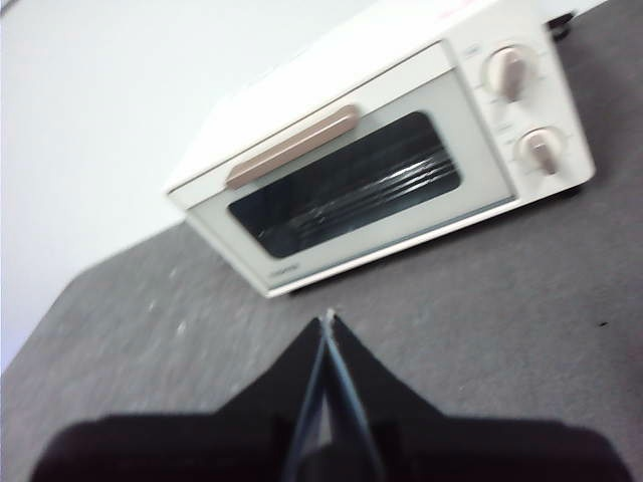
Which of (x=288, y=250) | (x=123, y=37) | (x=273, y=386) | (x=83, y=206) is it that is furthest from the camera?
(x=83, y=206)

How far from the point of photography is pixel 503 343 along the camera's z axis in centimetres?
35.6

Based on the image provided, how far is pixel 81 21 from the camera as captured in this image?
72.6 cm

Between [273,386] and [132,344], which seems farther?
[132,344]

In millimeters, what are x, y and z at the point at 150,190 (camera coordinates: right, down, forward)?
(-367, -101, 931)

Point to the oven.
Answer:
(372, 181)

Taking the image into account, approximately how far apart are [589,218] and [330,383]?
366 mm

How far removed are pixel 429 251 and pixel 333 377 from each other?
384mm

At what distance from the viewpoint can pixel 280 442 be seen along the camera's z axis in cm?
6.3

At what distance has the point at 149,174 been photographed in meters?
0.905

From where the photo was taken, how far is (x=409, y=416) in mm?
79

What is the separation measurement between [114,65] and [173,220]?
328mm

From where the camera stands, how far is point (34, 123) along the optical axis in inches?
33.33

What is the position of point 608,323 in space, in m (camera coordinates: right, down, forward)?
(0.197, 0.060, 0.322)

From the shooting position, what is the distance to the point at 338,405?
10.2 cm

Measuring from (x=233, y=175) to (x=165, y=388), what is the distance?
31.4cm

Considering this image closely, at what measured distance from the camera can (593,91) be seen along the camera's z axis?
514mm

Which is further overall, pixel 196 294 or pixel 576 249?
pixel 196 294
